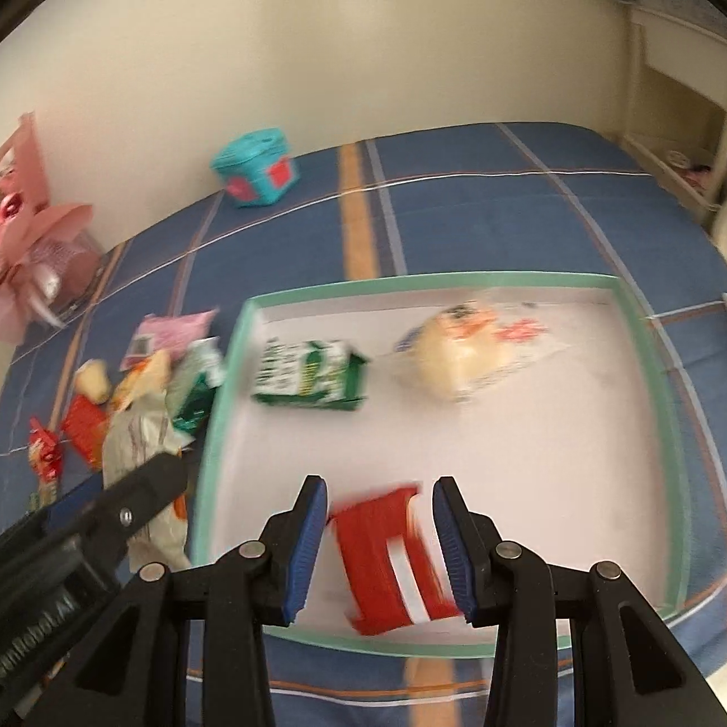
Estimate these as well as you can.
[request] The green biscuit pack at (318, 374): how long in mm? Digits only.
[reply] 71
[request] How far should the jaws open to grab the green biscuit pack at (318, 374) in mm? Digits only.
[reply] 44
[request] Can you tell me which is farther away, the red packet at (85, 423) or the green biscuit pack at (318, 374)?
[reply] red packet
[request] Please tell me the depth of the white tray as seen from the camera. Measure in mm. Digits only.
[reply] 187
